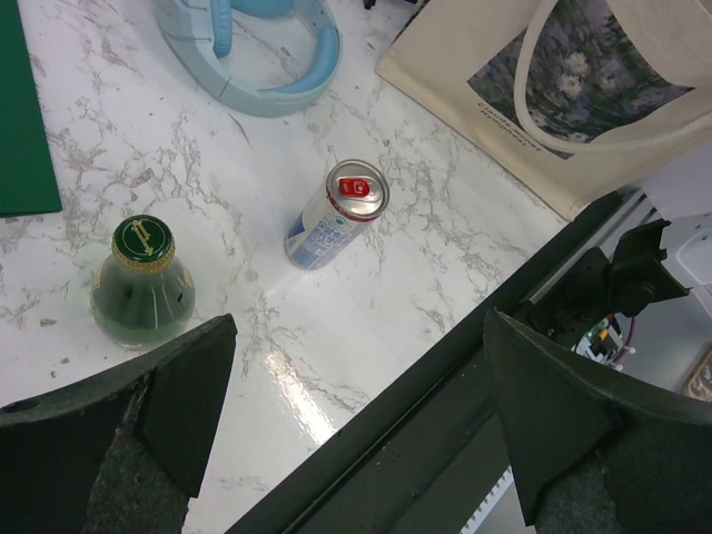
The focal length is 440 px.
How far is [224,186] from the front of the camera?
43.4cm

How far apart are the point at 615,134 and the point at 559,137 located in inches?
2.37

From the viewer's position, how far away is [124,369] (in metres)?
0.098

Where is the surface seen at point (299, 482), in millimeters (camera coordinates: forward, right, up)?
(381, -55, -189)

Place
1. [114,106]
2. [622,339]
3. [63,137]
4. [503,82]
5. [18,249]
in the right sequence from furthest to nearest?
[622,339] > [503,82] > [114,106] > [63,137] > [18,249]

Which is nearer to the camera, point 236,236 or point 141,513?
point 141,513

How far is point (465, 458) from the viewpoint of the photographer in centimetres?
45.0

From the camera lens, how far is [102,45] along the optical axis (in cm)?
42.6

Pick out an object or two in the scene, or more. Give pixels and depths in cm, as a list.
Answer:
- silver can [334,217]: 33.9 cm
- table [358,334]: 44.7 cm

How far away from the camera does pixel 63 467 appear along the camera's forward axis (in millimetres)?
67

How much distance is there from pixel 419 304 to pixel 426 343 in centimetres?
4.4

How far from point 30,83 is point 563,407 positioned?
0.485 m

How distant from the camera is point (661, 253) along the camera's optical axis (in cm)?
45.1

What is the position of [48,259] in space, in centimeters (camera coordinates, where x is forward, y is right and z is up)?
(35.1, -25.6, 0.7)

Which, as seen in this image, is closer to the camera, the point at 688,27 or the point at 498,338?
the point at 498,338

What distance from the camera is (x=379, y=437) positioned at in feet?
1.397

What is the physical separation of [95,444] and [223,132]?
426 mm

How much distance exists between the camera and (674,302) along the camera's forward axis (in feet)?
2.263
